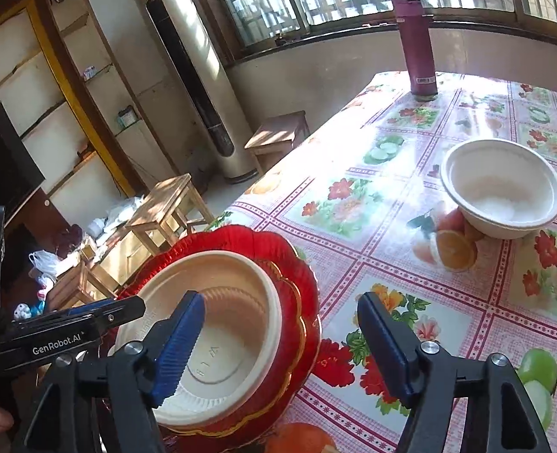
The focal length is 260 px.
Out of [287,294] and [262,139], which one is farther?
[262,139]

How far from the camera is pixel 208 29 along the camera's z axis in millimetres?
1513

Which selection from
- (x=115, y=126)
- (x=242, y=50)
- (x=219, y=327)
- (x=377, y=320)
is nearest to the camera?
(x=377, y=320)

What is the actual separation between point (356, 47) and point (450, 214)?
1.314 m

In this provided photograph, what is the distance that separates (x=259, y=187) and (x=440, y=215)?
0.232m

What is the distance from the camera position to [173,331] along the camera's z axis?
0.085m

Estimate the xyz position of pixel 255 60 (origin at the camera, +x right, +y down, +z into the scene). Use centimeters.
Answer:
(-15.7, -115.0, 157.4)

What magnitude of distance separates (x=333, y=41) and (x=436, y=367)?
155.3 cm

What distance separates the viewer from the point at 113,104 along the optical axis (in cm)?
145.1

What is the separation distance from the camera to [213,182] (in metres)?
2.224

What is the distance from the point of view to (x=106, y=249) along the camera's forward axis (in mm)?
1367

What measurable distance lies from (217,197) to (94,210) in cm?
98.0

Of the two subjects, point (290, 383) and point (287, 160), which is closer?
point (290, 383)

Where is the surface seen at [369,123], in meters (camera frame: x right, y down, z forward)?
(0.155, -0.175, 0.407)

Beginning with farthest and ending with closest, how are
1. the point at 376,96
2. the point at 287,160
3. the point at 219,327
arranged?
1. the point at 376,96
2. the point at 287,160
3. the point at 219,327

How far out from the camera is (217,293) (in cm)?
22.5

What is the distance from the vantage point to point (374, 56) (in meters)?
1.098

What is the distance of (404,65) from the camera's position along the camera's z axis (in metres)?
1.029

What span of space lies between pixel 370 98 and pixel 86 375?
22.72 inches

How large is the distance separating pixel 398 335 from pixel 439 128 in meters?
0.382

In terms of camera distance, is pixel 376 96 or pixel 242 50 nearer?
pixel 376 96

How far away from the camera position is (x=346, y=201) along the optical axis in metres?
0.291

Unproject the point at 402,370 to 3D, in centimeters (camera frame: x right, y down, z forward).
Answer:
(3.8, 4.4, 6.5)
